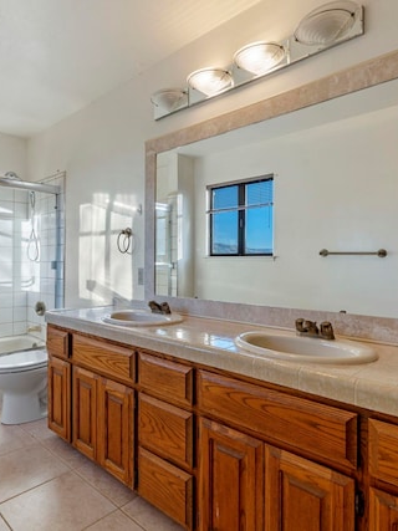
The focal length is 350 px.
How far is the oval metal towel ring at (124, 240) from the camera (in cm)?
261.9
